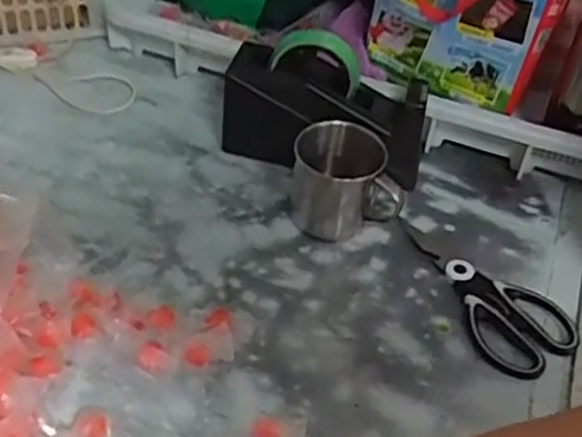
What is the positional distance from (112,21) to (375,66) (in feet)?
0.994

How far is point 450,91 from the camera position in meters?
0.757

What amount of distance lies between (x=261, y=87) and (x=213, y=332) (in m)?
0.250

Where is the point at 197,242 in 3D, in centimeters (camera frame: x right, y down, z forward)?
(-8.4, 2.2, 65.0)

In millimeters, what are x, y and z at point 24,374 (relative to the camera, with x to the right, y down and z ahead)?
(-190, 111, 518)

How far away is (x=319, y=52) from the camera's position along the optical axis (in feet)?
2.230

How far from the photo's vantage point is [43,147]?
2.401 ft

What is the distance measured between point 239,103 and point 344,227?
0.530 ft

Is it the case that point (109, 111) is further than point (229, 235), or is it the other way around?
point (109, 111)

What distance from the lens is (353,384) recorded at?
0.556 meters

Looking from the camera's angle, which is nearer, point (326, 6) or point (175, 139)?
point (175, 139)

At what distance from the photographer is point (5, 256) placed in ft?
1.596

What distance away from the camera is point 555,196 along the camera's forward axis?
74.7cm

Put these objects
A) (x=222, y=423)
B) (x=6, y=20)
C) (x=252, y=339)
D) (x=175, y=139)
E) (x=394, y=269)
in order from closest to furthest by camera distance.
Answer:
1. (x=222, y=423)
2. (x=252, y=339)
3. (x=394, y=269)
4. (x=175, y=139)
5. (x=6, y=20)

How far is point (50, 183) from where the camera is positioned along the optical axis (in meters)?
0.690

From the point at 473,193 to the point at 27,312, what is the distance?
1.421 ft

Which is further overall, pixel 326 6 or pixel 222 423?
pixel 326 6

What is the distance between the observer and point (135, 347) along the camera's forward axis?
54.8 centimetres

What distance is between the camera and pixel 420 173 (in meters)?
0.759

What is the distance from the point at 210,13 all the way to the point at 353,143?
320 mm

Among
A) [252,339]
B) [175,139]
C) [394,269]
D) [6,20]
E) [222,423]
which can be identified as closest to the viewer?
[222,423]

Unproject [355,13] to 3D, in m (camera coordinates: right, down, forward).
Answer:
(0.074, -0.233, 0.819)

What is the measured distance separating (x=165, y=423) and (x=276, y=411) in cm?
8.0
